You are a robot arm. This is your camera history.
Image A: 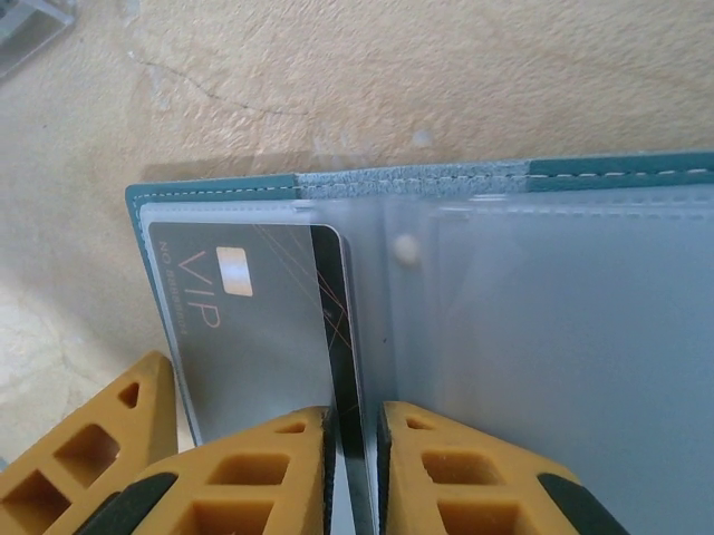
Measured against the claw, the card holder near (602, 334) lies right.
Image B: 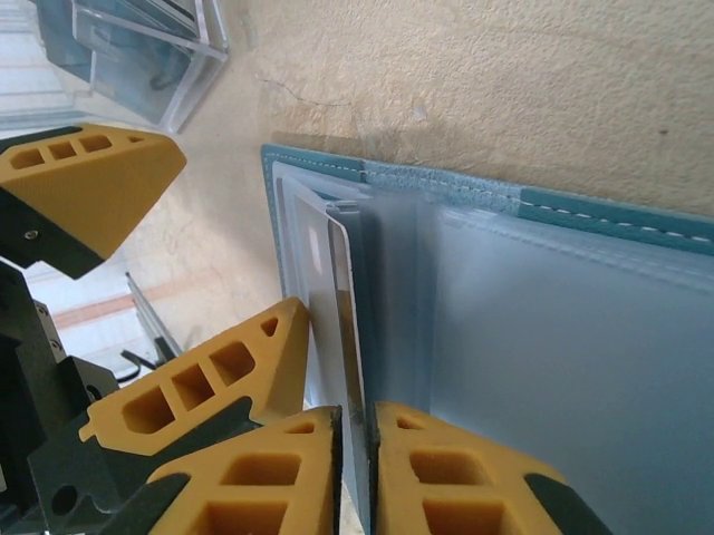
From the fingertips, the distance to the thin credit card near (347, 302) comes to 27 millimetres.
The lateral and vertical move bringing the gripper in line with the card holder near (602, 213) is 37 millimetres to the right and 50 millimetres up.
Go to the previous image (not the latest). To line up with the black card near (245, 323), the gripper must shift left.
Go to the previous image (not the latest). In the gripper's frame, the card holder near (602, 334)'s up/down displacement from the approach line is 31 millimetres up.
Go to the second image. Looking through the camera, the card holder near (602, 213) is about 66 millimetres away.
